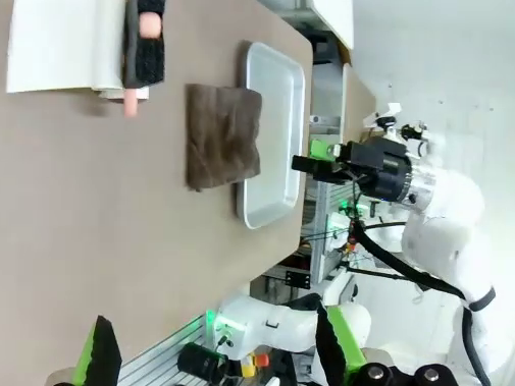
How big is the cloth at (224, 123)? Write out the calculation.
True span ≈ 15.2 cm
Endpoints: (224, 88), (224, 183)
Span in the image = 183 − 88 = 95 px
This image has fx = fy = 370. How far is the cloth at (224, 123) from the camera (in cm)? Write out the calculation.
Distance = focal length × true span ÷ span in the image = 370 × 15.2 ÷ 95 = 59.2 cm
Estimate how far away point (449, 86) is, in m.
2.857
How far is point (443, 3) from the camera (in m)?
2.420
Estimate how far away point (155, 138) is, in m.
0.469
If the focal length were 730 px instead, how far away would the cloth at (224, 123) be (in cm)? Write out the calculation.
Distance = focal length × true span ÷ span in the image = 730 × 15.2 ÷ 95 = 116.8 cm
